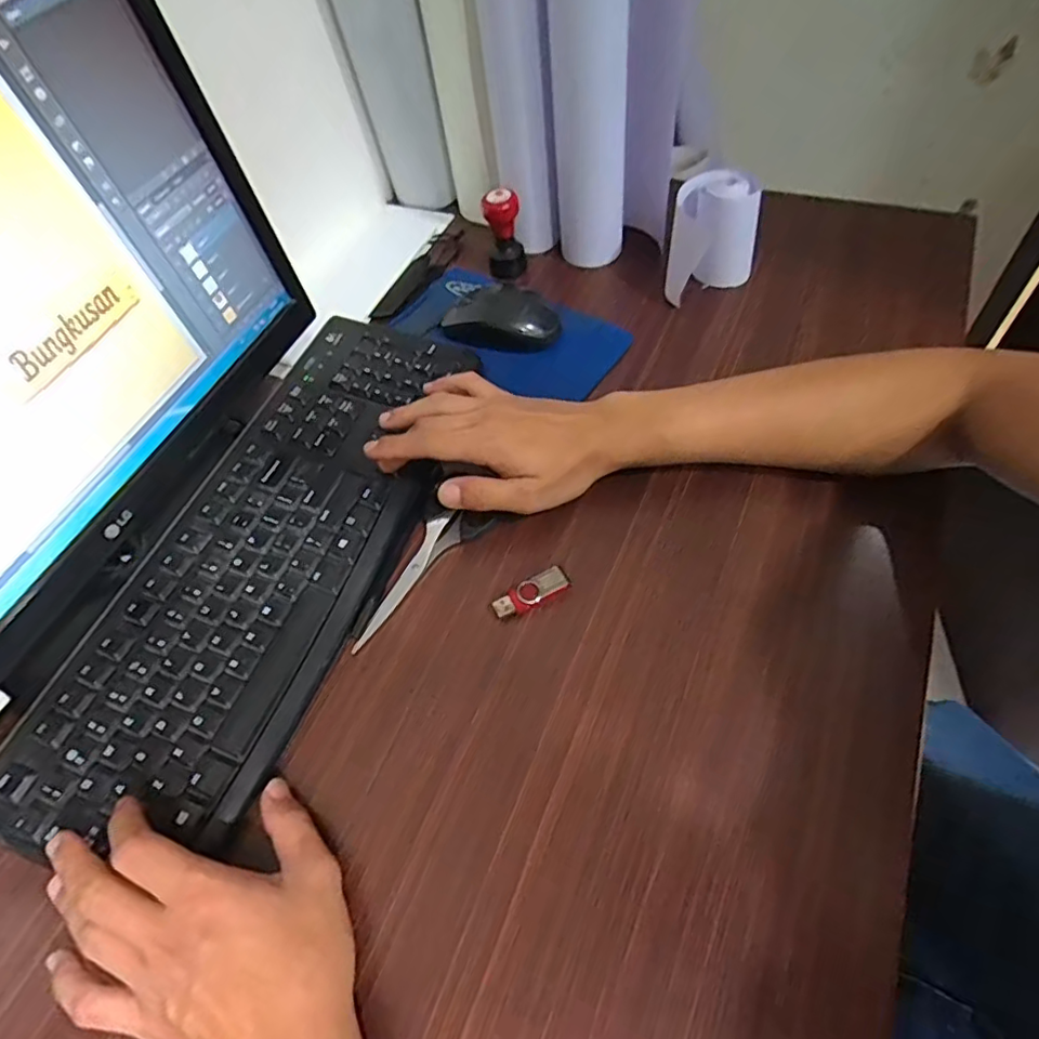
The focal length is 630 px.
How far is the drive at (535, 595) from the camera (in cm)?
42.3
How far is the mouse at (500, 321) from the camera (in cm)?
57.2
